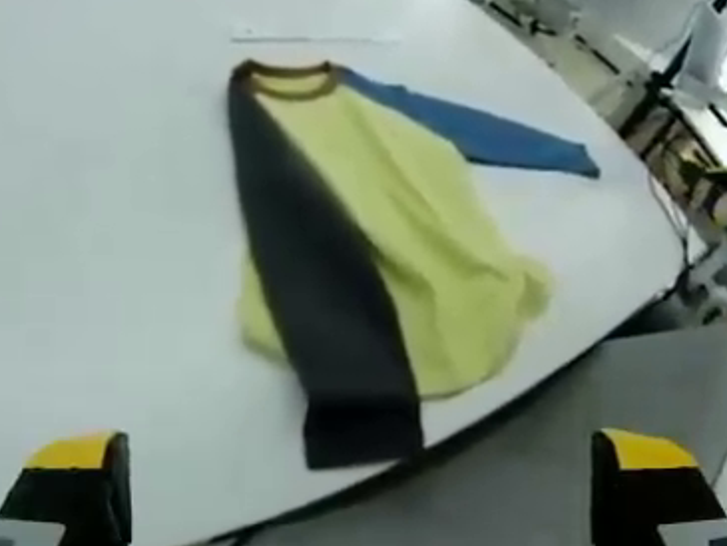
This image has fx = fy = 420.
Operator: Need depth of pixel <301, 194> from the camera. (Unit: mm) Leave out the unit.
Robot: 368
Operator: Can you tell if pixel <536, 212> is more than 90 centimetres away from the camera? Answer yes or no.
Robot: No
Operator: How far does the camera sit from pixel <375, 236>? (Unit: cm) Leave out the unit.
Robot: 37.2
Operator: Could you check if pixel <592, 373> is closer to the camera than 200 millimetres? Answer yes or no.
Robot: No
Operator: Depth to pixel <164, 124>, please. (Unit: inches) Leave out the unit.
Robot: 15.7
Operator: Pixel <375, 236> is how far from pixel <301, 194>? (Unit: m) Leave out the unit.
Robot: 0.075
